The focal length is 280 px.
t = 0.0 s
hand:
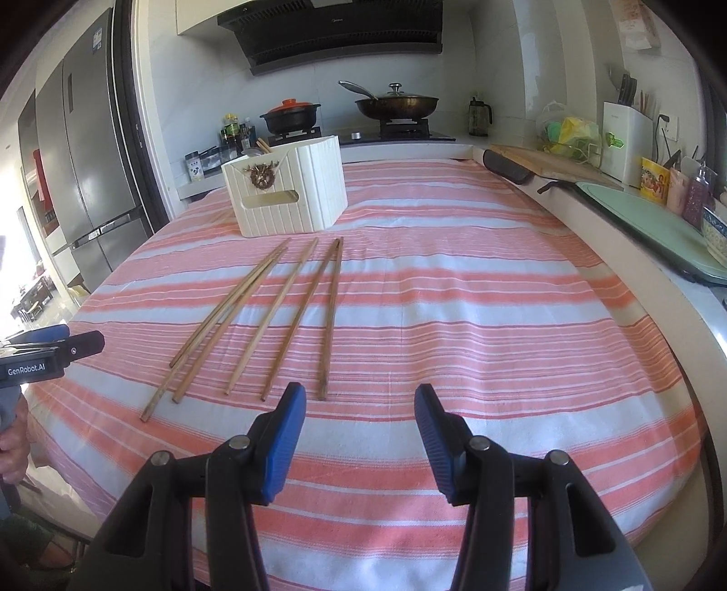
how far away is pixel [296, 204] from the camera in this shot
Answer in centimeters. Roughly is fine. 35
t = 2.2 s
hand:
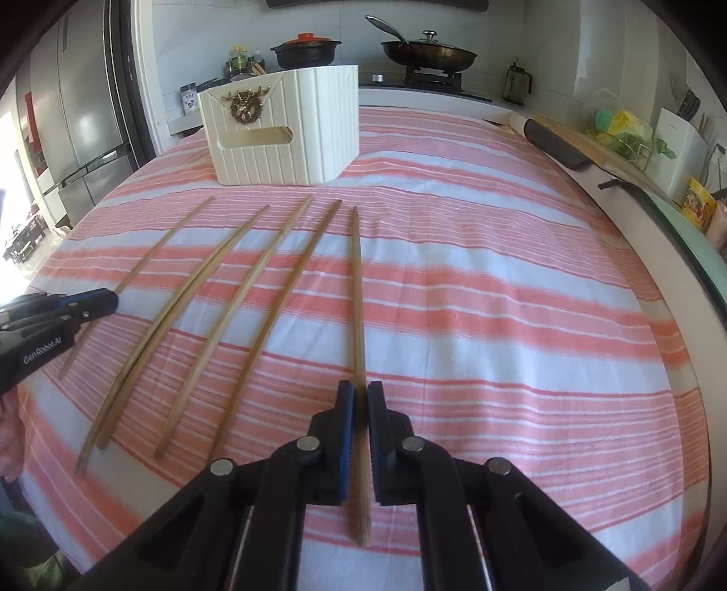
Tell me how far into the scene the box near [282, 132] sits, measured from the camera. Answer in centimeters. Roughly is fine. 22
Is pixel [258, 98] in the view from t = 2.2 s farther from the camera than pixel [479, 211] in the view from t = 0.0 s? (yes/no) no
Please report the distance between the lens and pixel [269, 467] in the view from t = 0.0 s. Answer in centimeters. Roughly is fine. 7
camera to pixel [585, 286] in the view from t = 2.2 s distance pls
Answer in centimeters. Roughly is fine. 17
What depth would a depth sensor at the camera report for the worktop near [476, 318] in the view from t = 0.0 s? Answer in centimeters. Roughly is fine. 21
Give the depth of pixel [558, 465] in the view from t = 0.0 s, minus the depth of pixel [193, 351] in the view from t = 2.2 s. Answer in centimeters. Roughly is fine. -8
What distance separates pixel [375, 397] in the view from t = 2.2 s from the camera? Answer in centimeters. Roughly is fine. 10
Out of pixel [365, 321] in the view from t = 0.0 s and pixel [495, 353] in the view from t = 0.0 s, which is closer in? pixel [495, 353] in the view from t = 0.0 s
